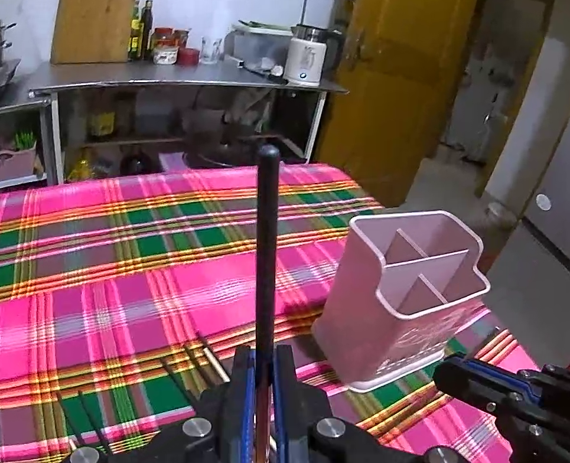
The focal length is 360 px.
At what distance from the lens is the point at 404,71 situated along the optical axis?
5.403 ft

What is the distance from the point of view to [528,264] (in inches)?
41.61

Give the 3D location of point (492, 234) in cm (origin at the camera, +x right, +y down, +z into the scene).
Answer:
(153.6, -0.9, 237.7)

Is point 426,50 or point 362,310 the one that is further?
point 426,50

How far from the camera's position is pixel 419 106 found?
1850 mm

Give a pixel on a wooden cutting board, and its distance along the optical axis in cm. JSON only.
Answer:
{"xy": [97, 13], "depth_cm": 111.5}

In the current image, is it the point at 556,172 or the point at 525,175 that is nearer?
the point at 556,172

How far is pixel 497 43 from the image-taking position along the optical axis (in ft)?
9.610

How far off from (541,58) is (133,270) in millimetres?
3207

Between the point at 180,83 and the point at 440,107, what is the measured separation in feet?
5.159

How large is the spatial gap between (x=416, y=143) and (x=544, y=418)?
83.87 inches

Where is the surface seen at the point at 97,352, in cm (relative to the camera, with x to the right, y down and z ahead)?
(-17.5, 11.1, 29.3)

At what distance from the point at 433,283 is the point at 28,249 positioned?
1.600 ft

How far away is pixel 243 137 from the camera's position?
162.4 centimetres

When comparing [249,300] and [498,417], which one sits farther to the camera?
[249,300]

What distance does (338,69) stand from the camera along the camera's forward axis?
1.451 meters

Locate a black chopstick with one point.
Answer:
(269, 257)

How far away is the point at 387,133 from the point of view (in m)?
1.851

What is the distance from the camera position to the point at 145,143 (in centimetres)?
145.2

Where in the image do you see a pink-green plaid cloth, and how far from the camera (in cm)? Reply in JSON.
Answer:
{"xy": [81, 298], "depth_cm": 34.3}
